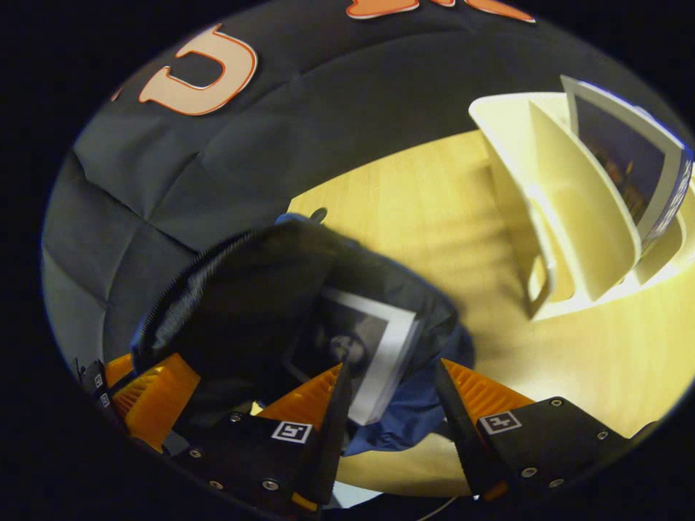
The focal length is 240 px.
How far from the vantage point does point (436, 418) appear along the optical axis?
17.3 centimetres

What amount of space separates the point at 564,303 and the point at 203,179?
73.4cm

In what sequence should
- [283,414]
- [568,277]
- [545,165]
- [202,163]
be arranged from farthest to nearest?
[202,163], [545,165], [568,277], [283,414]

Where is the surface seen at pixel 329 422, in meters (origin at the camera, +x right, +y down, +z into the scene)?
(-0.011, 0.081, 0.079)

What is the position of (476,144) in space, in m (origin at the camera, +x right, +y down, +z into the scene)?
(0.262, -0.288, 0.383)

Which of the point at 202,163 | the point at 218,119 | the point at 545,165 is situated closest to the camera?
the point at 545,165

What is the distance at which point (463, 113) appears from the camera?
1.152 ft

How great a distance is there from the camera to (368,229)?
0.423 meters

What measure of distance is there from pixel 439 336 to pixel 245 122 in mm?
535

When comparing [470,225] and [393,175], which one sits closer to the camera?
[470,225]

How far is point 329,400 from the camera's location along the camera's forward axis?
98mm

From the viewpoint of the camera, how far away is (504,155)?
0.477 feet

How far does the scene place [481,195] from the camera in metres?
0.319

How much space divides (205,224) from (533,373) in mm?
833

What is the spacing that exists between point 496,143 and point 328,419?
10.16 inches

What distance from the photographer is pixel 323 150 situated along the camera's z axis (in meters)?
0.470

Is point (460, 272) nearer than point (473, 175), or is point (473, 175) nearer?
point (460, 272)

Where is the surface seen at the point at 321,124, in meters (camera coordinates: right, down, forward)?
(-0.066, -0.318, 0.402)

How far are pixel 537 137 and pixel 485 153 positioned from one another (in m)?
0.190

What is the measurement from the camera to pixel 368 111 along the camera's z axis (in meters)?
0.378

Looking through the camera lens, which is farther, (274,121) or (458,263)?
(274,121)

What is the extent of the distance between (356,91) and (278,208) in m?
0.414

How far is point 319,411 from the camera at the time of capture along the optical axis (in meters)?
0.087
